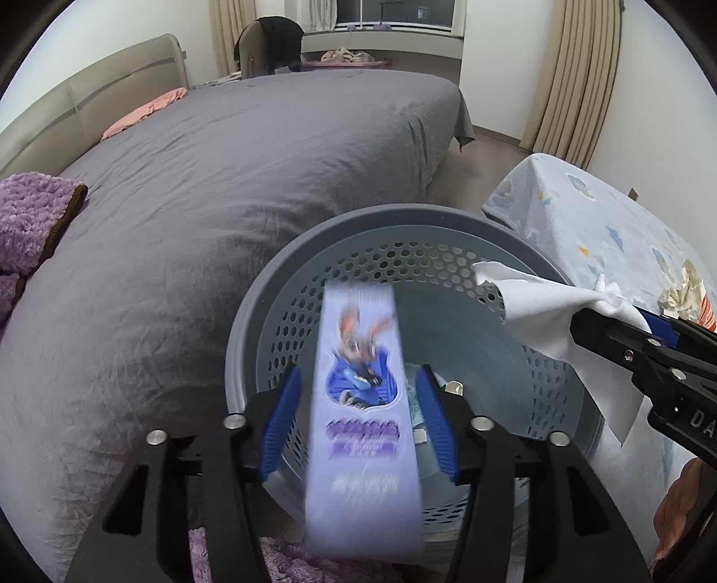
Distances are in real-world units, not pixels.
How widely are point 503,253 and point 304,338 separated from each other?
201 mm

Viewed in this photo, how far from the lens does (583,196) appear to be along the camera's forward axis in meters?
0.322

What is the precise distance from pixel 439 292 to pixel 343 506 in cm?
25.1

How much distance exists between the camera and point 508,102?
4.422 feet

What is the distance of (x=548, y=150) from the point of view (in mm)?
1365

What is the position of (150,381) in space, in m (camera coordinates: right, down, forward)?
(-0.159, 0.062, 0.158)

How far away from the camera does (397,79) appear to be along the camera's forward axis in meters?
0.719

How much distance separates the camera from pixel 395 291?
0.988 feet

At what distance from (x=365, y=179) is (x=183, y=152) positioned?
310 mm

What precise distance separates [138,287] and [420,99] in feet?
2.312

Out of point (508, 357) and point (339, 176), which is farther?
point (339, 176)

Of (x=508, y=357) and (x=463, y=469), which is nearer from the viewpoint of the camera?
(x=463, y=469)

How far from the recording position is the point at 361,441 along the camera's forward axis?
89mm

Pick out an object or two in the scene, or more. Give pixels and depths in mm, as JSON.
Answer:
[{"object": "grey cover", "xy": [251, 157], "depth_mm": 298}, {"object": "purple cartoon-printed package", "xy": [358, 403], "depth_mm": 105}, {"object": "grey perforated waste basket", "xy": [278, 295], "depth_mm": 198}]

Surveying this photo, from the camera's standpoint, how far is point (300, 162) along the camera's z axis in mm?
295

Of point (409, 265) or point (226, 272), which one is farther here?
point (409, 265)

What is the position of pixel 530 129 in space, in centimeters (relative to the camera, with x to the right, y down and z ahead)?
(117.5, -117.1, 133.9)

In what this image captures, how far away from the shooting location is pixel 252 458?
6.4cm
